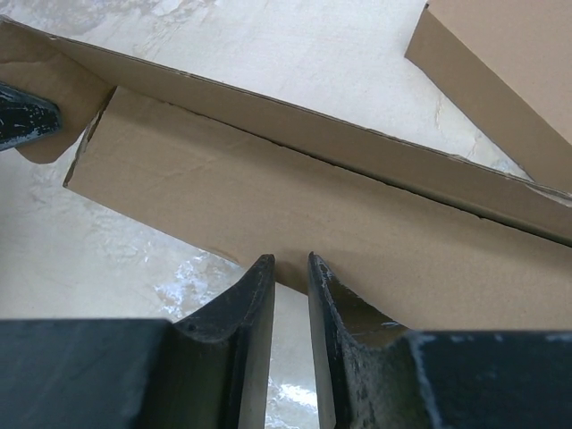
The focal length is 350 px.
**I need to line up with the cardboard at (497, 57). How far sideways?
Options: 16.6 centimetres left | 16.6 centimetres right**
16.6 centimetres right

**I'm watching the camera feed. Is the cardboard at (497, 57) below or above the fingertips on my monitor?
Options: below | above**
above

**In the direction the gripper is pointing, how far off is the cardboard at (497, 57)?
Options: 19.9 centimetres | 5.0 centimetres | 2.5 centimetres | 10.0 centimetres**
19.9 centimetres

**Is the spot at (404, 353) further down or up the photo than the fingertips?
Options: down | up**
down

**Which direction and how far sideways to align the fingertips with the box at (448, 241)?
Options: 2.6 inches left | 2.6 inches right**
2.6 inches right

